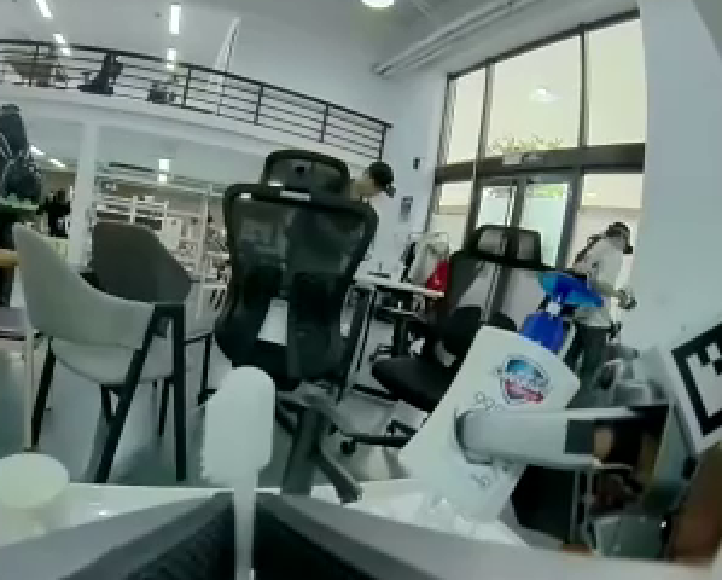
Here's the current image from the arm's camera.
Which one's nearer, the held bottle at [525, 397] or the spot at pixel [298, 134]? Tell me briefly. The held bottle at [525, 397], by the look of it.
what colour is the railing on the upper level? the railing is black.
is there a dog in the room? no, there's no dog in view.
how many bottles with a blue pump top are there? just one
